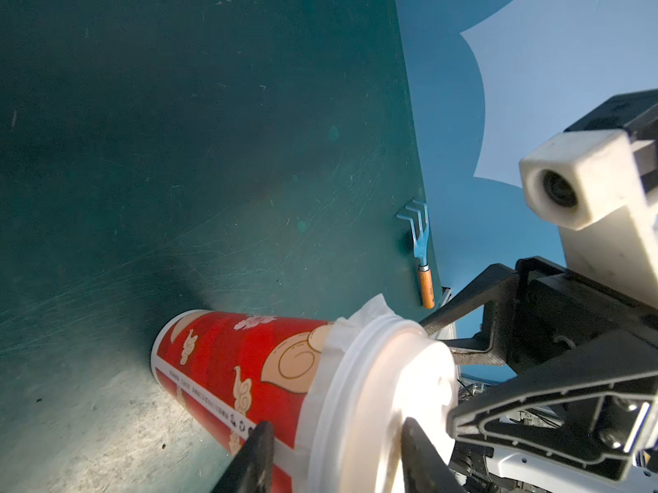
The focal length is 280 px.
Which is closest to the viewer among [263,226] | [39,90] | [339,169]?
[39,90]

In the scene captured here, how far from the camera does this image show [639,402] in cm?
10.5

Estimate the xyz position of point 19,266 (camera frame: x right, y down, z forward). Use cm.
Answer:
(-15.8, 1.0, 14.5)

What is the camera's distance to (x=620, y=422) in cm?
10.7

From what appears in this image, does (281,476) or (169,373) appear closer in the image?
(281,476)

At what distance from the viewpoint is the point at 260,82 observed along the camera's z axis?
25.1cm

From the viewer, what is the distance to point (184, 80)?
0.673ft

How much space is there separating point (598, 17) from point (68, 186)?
554 mm

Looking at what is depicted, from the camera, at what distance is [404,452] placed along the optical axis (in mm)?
79

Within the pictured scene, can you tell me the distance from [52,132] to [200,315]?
122 mm

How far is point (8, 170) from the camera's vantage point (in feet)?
0.47

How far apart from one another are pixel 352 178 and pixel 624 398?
0.30 m

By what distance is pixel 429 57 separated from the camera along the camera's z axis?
0.45m

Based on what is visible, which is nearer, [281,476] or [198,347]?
[281,476]

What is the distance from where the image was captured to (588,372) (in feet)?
0.35

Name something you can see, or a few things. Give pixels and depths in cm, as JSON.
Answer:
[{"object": "blue hand rake", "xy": [417, 239], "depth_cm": 48.6}]

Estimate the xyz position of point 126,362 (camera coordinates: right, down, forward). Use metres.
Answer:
(-0.130, 0.071, 0.178)

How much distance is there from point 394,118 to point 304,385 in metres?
0.42
